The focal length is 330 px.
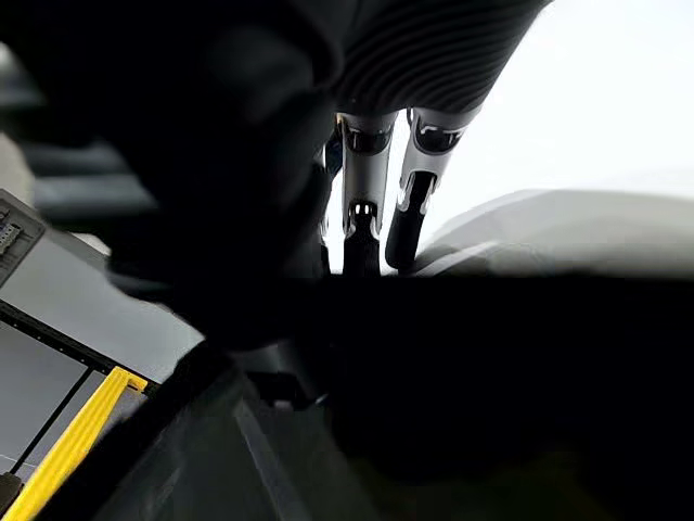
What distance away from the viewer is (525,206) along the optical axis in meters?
0.120

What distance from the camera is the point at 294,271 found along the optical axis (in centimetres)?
6.4

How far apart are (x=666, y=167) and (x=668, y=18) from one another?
0.039 m

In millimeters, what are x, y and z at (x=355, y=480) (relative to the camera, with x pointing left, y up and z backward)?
(-5, -54, -87)

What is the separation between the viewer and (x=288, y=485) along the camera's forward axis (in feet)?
0.275

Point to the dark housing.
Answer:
(499, 358)

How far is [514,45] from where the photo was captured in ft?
0.213

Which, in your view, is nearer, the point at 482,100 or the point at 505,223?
the point at 482,100

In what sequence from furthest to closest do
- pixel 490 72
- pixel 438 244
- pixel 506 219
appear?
pixel 438 244
pixel 506 219
pixel 490 72

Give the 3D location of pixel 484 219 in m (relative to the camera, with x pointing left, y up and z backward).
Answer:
(-0.060, 0.023, -0.134)

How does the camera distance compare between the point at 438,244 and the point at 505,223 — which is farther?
the point at 438,244

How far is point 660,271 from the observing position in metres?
0.096

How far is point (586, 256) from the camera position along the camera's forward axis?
0.355 ft

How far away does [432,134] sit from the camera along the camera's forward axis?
95mm

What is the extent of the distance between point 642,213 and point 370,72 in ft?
0.296

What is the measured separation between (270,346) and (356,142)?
67 millimetres

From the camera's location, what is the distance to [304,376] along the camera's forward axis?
0.081 m
